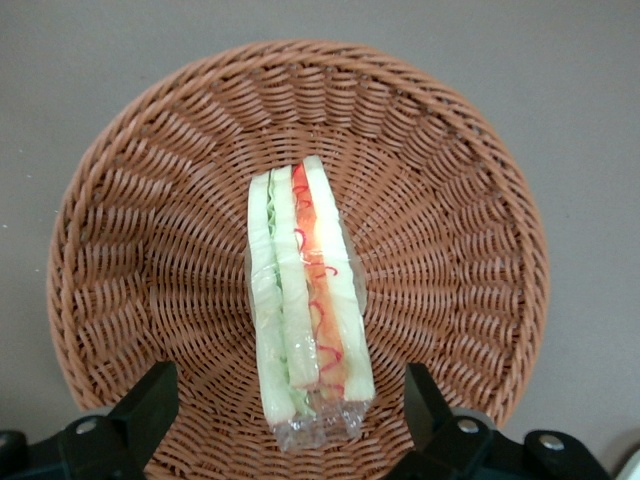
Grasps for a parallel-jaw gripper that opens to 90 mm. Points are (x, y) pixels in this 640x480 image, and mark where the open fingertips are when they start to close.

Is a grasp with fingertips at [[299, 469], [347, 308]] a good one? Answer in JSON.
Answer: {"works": false, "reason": "slips"}

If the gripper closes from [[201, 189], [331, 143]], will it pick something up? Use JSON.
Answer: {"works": false, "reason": "slips"}

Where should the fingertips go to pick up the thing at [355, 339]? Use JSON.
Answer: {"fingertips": [[237, 323], [377, 282]]}

